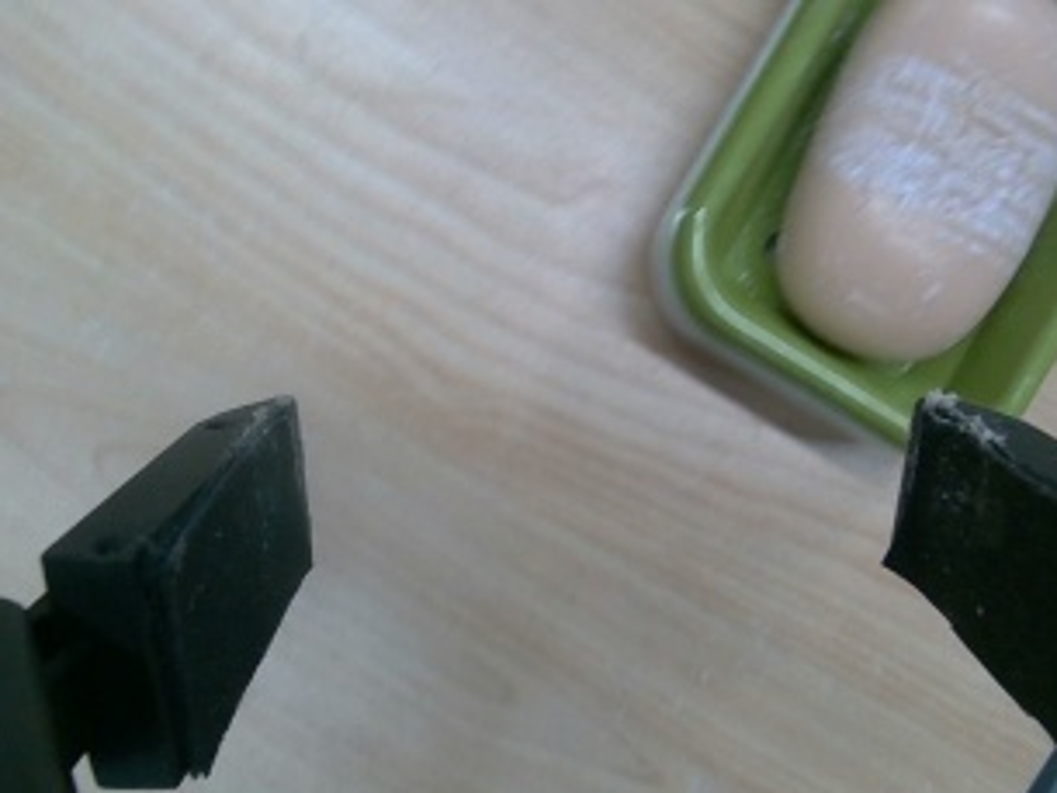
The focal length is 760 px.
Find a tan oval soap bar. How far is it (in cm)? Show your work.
Position in the image: (940, 143)
Opposite edges: (824, 121), (1040, 213)
Size in pixels = sqrt((1040 - 824)^2 + (213 - 121)^2) = 235 px
True size ≈ 5.3 cm
Distance = focal length * true size / size in pixels = 760 * 5.3 / 235 = 17.1 cm
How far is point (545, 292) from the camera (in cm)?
19.5
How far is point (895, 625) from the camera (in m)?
0.211
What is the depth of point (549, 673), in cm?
20.6
